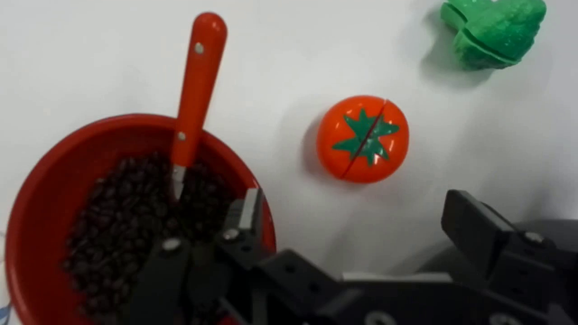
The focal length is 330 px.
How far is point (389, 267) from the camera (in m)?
0.239
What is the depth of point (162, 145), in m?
0.230
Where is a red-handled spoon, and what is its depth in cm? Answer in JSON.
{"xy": [196, 90], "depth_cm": 17.3}
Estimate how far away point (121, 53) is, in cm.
26.3
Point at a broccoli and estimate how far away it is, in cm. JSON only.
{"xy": [501, 35], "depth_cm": 19.5}
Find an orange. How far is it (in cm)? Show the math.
Pixel: (361, 158)
Edges: (315, 139), (408, 139)
Size in pixels = 408 - 315 = 93 px
Physical size ≈ 5.7 cm
Depth = focal length × physical size / size in pixels = 330 × 5.7 / 93 = 20.2 cm
